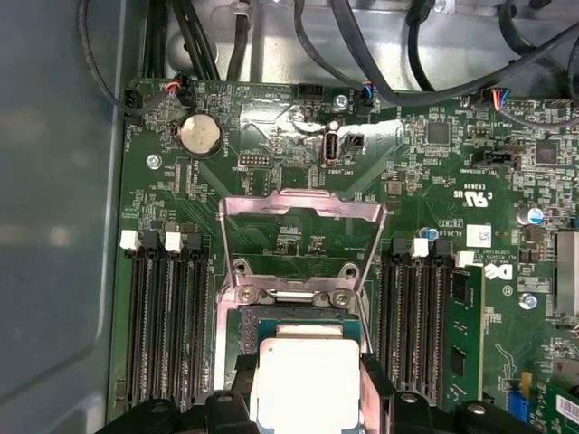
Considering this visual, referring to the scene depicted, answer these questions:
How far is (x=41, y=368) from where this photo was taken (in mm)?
130

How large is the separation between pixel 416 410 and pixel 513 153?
0.139 meters

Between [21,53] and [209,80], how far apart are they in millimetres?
88

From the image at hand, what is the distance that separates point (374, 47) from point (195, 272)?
0.517 feet

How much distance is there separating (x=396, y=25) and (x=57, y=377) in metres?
0.239

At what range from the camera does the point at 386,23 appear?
202mm

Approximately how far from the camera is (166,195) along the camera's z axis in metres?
0.182

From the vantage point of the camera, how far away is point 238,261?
0.180 m

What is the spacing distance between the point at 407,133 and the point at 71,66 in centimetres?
15.5

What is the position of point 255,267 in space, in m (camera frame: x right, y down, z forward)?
(-0.016, 0.023, 0.181)

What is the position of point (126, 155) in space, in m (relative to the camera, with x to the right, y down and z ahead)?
(-0.082, -0.033, 0.182)

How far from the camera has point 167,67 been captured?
20.1 cm

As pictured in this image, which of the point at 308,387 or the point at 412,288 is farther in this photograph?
the point at 412,288

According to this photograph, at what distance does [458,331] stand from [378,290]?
0.132ft

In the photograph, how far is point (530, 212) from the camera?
0.581ft

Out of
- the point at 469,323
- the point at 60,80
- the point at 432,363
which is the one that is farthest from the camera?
the point at 432,363

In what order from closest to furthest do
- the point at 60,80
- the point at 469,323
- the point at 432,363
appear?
the point at 60,80 < the point at 469,323 < the point at 432,363

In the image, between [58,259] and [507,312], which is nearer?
[58,259]

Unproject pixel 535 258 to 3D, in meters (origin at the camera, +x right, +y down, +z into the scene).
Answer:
(0.127, 0.019, 0.183)

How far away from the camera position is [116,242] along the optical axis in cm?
18.0

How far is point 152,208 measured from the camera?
0.182 meters

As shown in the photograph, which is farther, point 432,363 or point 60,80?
point 432,363

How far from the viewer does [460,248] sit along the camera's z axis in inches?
7.25
